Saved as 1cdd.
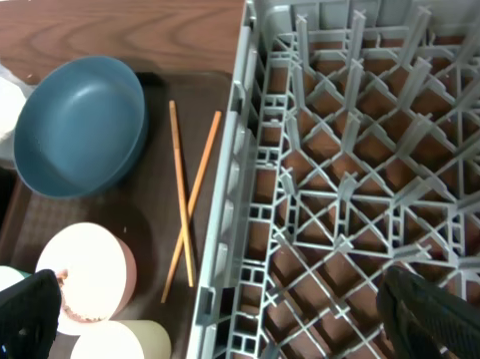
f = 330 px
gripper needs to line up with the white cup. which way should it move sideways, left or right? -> left
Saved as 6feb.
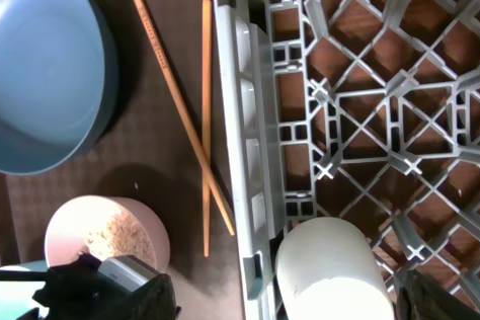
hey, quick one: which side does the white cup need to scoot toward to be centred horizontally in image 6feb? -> left
